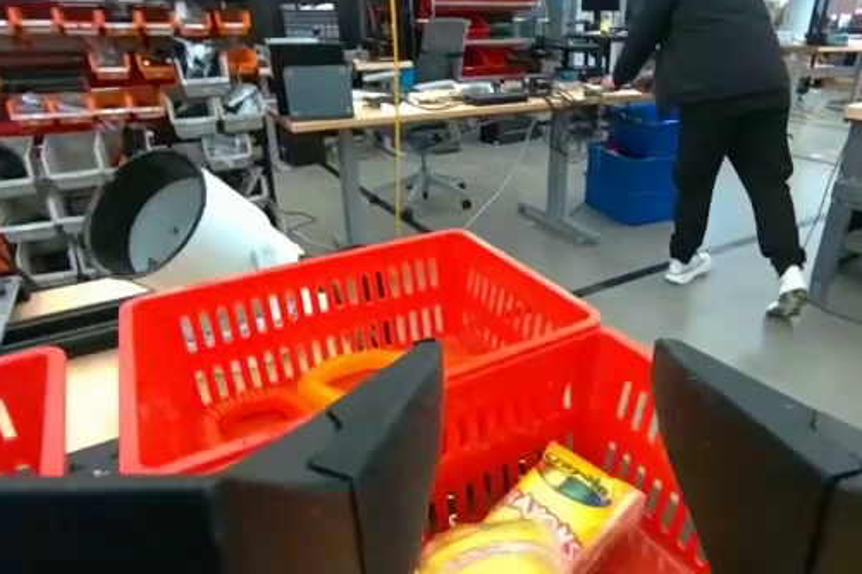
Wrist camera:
- Tell the distance of the fingers tips to the yellow packet at pixel (580, 502). Report lengths in centimeters.
= 8.3
